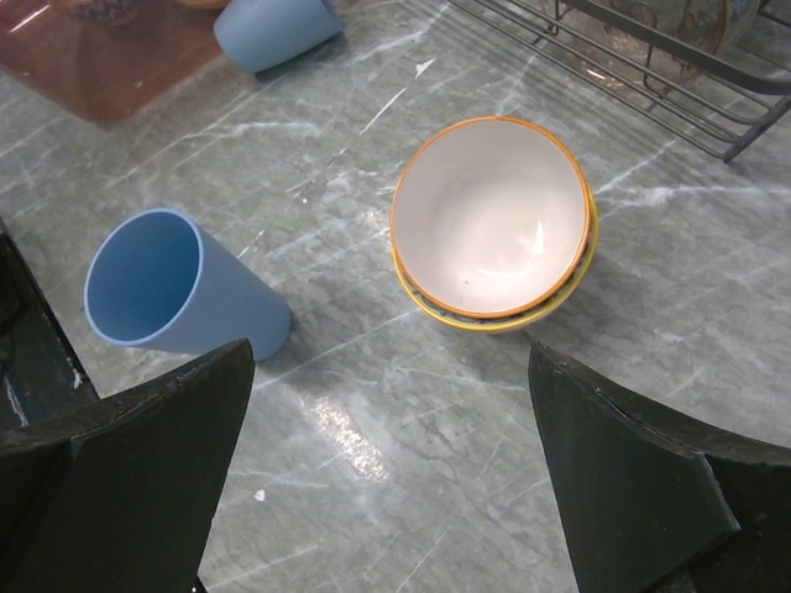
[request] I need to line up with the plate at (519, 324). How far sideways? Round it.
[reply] Approximately 7 centimeters to the right.
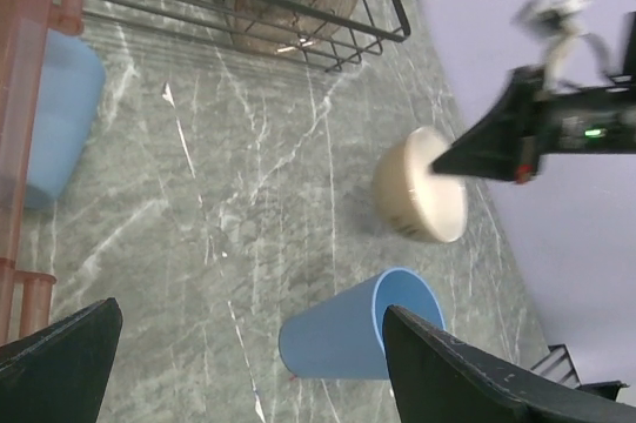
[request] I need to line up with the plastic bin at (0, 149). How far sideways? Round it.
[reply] Approximately 10 centimeters to the left.
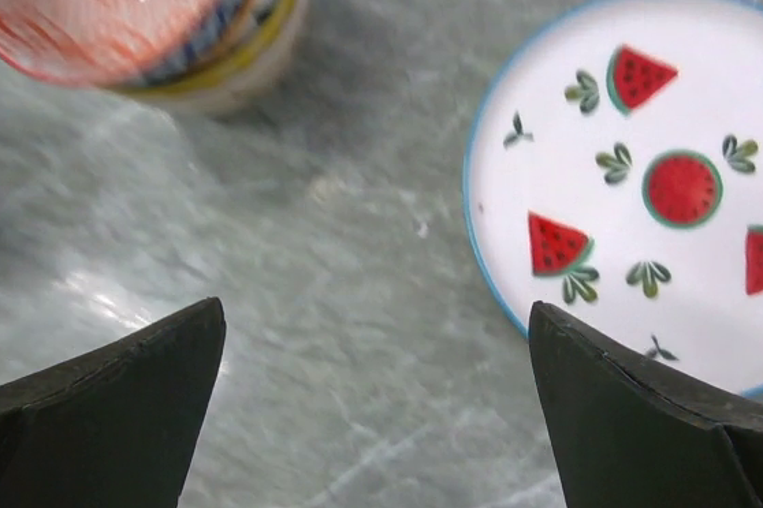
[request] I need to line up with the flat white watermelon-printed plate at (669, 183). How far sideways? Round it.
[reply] Approximately 15 centimeters to the right.
